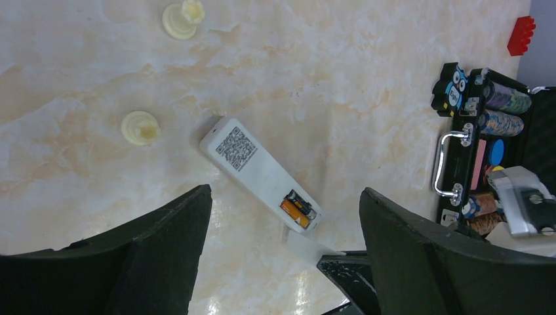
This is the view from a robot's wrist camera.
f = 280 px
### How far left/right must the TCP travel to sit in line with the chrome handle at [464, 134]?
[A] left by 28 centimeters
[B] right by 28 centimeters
[B]

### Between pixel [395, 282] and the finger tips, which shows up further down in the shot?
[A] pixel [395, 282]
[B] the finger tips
[A]

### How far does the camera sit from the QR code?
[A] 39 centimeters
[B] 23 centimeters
[B]

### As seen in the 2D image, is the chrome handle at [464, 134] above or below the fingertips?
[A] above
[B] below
[A]

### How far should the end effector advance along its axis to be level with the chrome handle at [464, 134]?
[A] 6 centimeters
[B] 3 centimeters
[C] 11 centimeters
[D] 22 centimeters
[D]

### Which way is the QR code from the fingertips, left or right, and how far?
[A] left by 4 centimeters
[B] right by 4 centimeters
[A]

